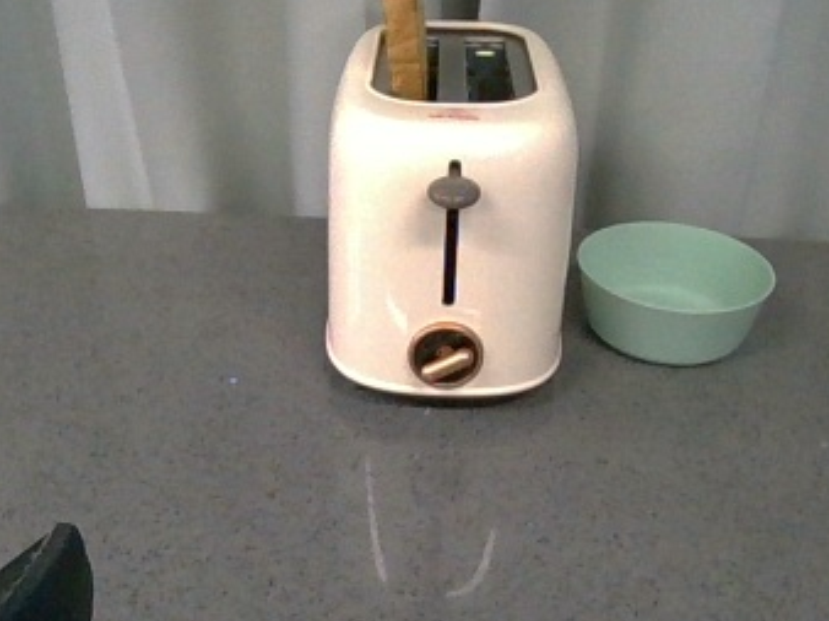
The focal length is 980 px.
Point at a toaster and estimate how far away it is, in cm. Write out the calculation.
Position in the image: (452, 185)
Edges: (328, 209), (571, 212)
Apparent size = sqrt((571 - 328)**2 + (212 - 209)**2) = 243 px
Actual size ~ 12.3 cm
Depth = focal length * actual size / apparent size = 980 * 12.3 / 243 = 49.6 cm
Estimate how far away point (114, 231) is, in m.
0.76
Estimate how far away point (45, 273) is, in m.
0.69
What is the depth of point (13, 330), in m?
0.63
